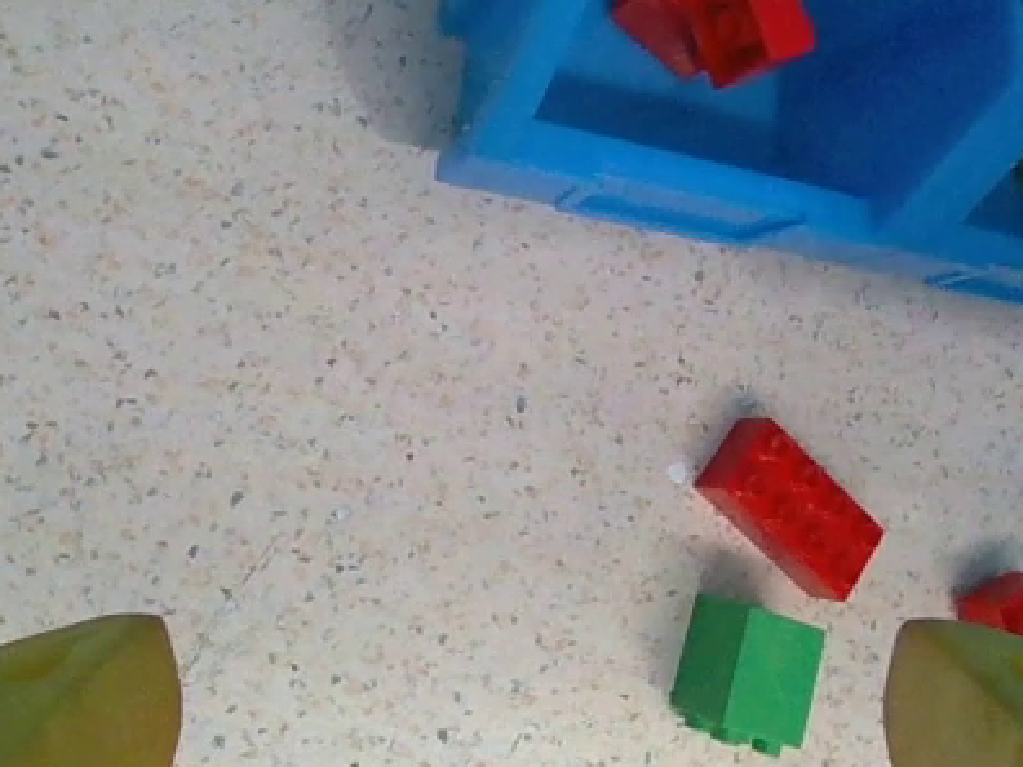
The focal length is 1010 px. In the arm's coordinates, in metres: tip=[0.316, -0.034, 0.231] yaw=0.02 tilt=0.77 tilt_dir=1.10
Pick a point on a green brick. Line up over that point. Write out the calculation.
Green brick: at (747, 677)
Spot straight below the gripper: (218, 549)
Gap right in the picture ≈ 0.159 m
Gap up in the picture ≈ -0.041 m
Picture right, in the arm's axes = (cos(yaw), sin(yaw)) = (cos(0.02), sin(0.02)) = (1.000, 0.020)
Picture up, in the arm's axes = (-sin(yaw), cos(yaw)) = (-0.020, 1.000)
Move = gap right × picture right + gap up × picture up = 0.159 × (1.000, 0.020) + (-0.041) × (-0.020, 1.000) = (0.160, -0.038) m
Goal = tip + move = (0.316, -0.034) + (0.160, -0.038) = (0.476, -0.072) m
Distance to move = √(0.160² + (-0.038)²) = 0.164 m
Lined up before moving (within 0.02 m)? 0.164 ≥ 0.02, so no
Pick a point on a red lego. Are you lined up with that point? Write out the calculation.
Red lego: at (763, 484)
Spot straight below the gripper: (218, 549)
Gap right in the picture ≈ 0.173 m
Gap up in the picture ≈ 0.020 m
Picture right, in the arm's axes = (cos(yaw), sin(yaw)) = (cos(0.02), sin(0.02)) = (1.000, 0.020)
Picture up, in the arm's axes = (-sin(yaw), cos(yaw)) = (-0.020, 1.000)
Move = gap right × picture right + gap up × picture up = 0.173 × (1.000, 0.020) + 0.020 × (-0.020, 1.000) = (0.173, 0.023) m
Goal = tip + move = (0.316, -0.034) + (0.173, 0.023) = (0.489, -0.011) m
Distance to move = √(0.173² + 0.023²) = 0.175 m
Lined up (within 0.02 m)? 0.175 ≥ 0.02, so no
